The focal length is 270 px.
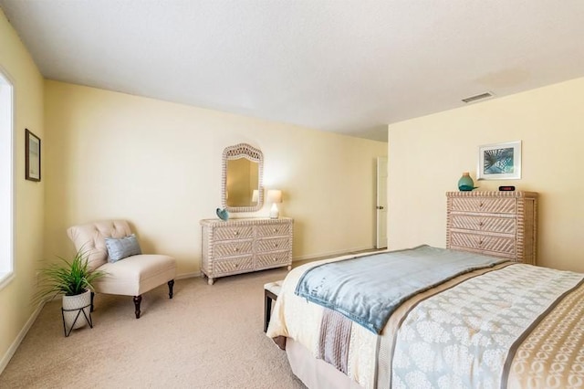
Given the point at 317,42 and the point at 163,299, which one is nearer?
the point at 317,42

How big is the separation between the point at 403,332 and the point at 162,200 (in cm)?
340

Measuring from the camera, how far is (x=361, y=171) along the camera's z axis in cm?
572

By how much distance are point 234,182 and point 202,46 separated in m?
2.23

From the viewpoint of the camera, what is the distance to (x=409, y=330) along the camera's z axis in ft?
3.81

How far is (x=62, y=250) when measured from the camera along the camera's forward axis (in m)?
3.11

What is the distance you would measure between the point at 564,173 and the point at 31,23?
5.01m

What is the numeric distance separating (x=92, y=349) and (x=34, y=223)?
1394 mm

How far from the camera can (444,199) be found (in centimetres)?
388

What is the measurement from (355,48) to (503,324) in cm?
211

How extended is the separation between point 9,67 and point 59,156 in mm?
1334

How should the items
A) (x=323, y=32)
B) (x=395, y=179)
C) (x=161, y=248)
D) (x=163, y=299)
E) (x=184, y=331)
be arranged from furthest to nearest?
(x=395, y=179)
(x=161, y=248)
(x=163, y=299)
(x=184, y=331)
(x=323, y=32)

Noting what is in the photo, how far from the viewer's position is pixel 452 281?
1576 mm

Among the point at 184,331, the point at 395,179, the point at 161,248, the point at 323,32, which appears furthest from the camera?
the point at 395,179

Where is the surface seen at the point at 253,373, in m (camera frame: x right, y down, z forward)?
(-0.26, 1.22, 1.87)

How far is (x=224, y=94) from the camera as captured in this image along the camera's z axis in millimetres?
3355

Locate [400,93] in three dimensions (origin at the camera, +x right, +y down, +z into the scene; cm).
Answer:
(128, -119, 324)

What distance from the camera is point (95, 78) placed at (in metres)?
2.96

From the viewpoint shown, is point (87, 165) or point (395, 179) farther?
point (395, 179)

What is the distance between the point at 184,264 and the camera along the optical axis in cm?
386

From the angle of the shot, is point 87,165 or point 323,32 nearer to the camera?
point 323,32

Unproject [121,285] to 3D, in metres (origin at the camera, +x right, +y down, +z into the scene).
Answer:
(-1.61, 0.86, 2.59)

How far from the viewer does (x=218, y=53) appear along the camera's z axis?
238cm
